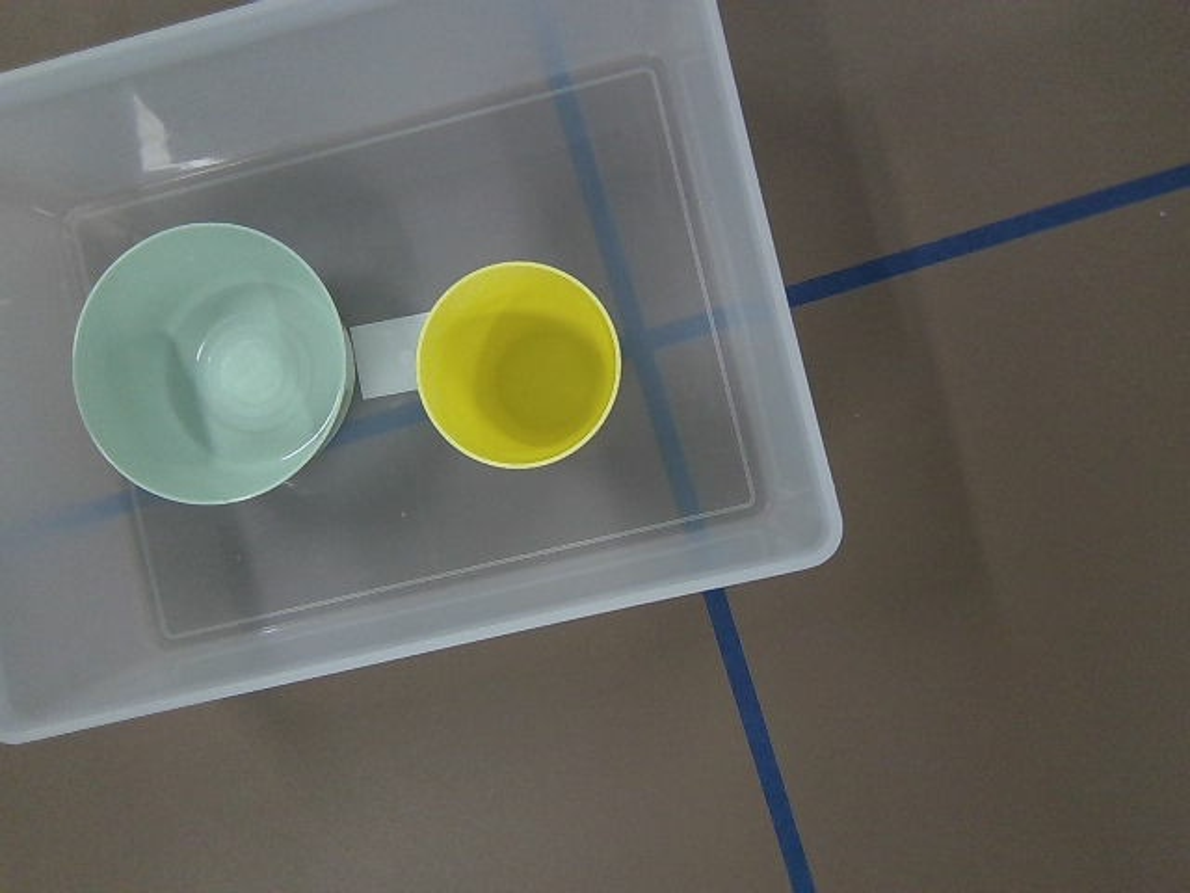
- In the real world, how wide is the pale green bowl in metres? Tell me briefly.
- Approximately 0.118 metres.
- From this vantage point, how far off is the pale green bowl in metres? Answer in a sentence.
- I'd estimate 0.411 metres.
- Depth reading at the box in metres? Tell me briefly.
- Around 0.408 metres.
